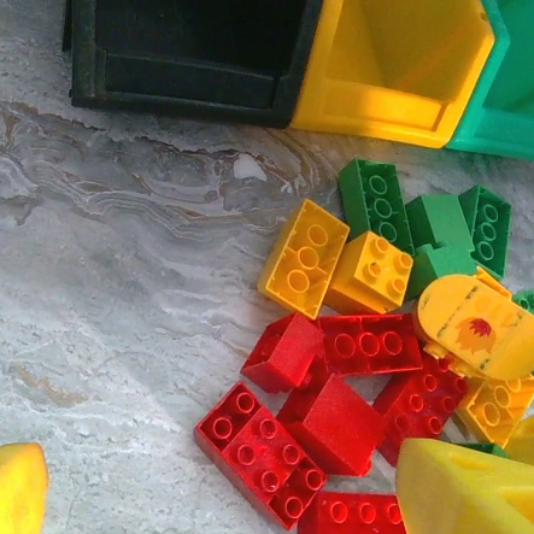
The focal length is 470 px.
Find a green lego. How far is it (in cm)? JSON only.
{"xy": [371, 195], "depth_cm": 28.7}
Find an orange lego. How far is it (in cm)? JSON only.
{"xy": [369, 282], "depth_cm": 24.3}
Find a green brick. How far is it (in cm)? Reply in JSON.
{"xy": [436, 217], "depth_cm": 28.6}
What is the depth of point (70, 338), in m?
0.22
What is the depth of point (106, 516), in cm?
20.3
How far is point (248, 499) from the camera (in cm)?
22.1
